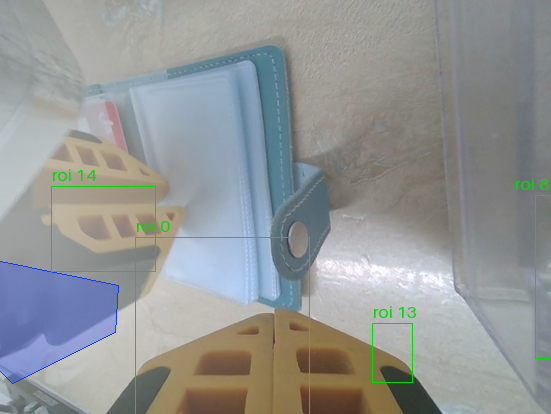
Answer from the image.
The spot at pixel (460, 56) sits 0.094 metres from the camera.
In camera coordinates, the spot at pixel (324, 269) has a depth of 0.137 metres.
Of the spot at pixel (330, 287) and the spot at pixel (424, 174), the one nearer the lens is the spot at pixel (424, 174).
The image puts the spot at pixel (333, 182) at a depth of 0.124 metres.
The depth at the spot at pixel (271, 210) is 0.136 metres.
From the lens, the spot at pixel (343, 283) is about 0.134 metres away.
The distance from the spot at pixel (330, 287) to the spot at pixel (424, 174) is 0.058 metres.
